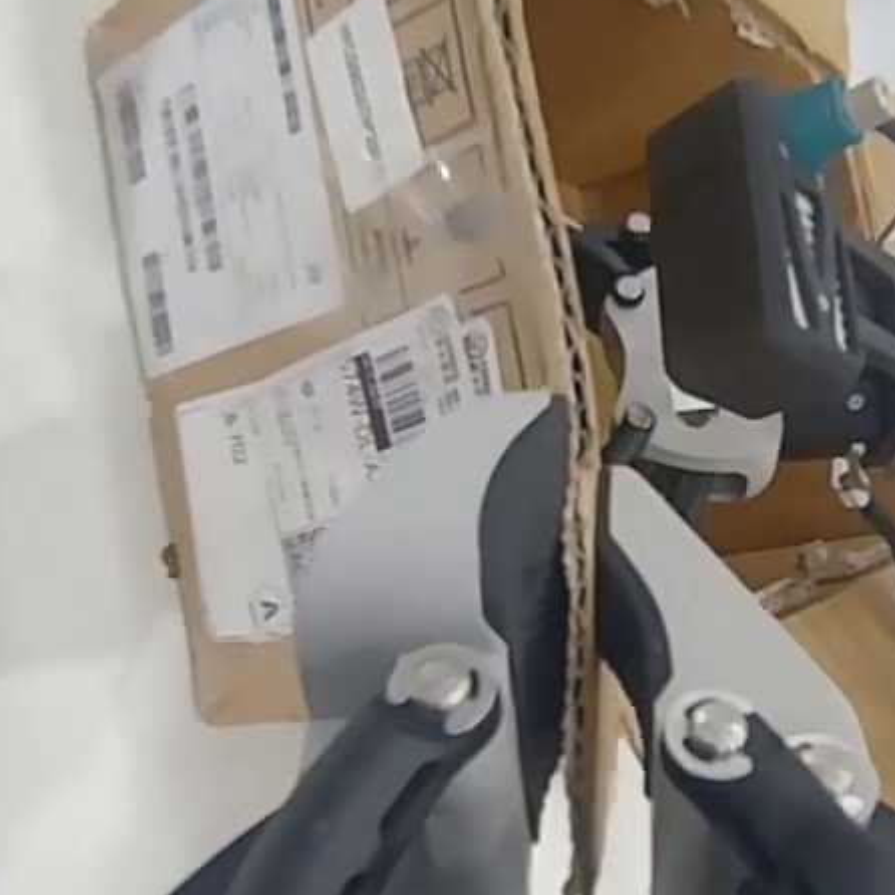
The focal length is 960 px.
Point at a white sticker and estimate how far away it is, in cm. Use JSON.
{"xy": [219, 191], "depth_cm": 25.7}
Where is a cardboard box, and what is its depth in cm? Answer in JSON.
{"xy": [442, 29], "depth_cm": 19.6}
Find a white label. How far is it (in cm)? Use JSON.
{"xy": [354, 59], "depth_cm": 21.7}
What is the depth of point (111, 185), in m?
0.299
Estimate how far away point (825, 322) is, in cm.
19.4
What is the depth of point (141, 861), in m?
0.284
